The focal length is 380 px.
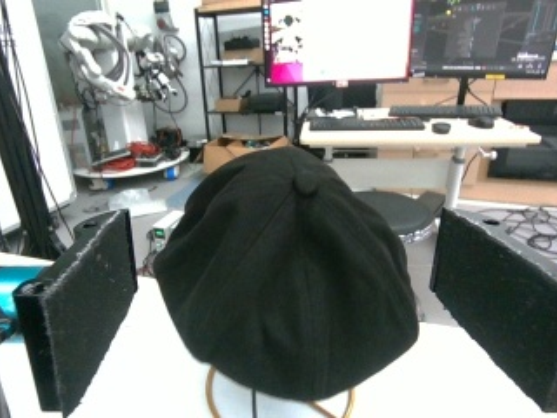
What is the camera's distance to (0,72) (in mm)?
1148

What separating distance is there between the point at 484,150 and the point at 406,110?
0.39 m

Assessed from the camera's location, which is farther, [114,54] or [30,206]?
[114,54]

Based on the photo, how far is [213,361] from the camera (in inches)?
10.28

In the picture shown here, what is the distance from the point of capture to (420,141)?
1.38m

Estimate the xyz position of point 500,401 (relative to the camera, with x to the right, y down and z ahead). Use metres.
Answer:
(0.217, 0.190, 0.391)

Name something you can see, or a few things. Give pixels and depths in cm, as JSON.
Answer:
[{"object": "black cap", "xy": [284, 283], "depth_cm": 26.1}]

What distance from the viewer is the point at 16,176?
1.27m

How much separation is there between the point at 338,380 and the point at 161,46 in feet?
10.71

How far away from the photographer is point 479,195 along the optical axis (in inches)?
96.43

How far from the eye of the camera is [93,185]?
108.96 inches

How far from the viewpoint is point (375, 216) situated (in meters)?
0.30

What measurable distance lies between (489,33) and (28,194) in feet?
6.13

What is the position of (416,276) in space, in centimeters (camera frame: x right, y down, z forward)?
(61.6, 30.1, 175.9)

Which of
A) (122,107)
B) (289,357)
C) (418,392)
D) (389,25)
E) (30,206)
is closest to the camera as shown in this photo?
(289,357)

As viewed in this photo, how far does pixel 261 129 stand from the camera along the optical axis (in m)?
3.27

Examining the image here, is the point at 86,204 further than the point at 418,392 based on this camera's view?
Yes

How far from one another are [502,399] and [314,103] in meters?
1.60
